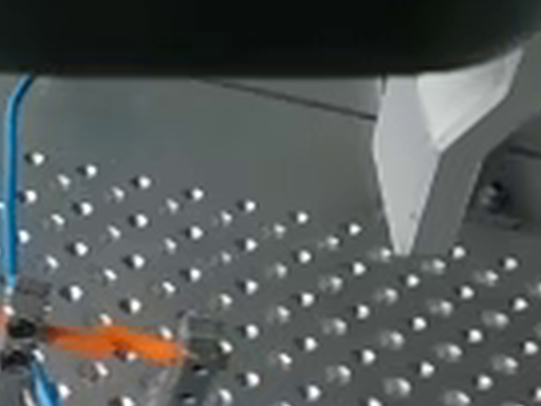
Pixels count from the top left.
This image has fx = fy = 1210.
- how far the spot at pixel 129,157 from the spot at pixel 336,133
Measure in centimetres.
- Approximately 9.2 centimetres
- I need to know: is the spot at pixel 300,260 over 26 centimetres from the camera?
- Yes
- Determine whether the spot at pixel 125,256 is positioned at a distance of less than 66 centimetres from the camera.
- Yes
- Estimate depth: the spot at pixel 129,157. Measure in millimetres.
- Approximately 445 millimetres
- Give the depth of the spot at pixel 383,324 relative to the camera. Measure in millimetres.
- Approximately 424 millimetres
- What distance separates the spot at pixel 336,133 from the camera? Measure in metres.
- Approximately 0.493 metres
